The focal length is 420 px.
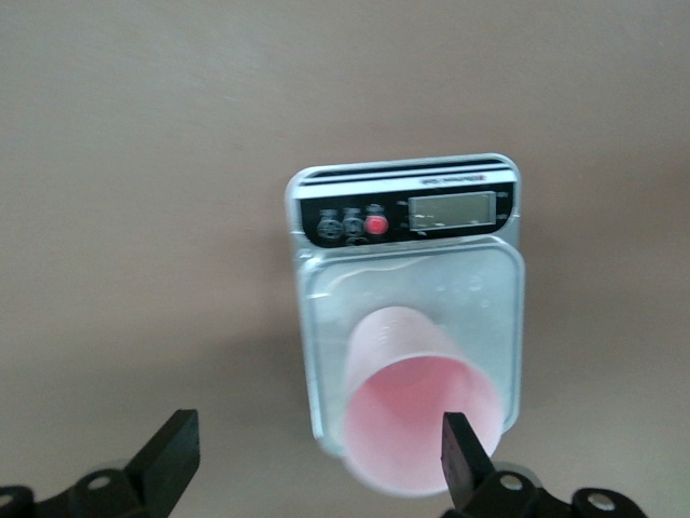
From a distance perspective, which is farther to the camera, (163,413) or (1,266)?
(163,413)

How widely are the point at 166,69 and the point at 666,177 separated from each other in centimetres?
34.3

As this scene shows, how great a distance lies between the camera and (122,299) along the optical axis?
0.283 metres

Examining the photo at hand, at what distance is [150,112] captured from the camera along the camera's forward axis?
25.2 cm

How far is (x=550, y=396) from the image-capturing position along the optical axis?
1.120 feet

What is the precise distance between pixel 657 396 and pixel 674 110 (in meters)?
0.231

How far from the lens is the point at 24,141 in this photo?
0.249m

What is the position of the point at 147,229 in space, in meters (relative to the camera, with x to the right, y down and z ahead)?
(-0.131, -0.022, 0.271)

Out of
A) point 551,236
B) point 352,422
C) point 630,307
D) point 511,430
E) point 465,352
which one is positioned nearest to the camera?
point 352,422

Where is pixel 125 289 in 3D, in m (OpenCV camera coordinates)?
(-0.151, 0.018, 0.281)

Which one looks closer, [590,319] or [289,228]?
[289,228]

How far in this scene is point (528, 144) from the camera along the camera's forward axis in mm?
280

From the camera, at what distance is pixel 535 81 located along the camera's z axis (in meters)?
0.269

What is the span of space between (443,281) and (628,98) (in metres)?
0.176

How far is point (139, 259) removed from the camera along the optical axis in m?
0.276

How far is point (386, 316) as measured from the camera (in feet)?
0.847

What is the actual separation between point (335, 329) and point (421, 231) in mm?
84
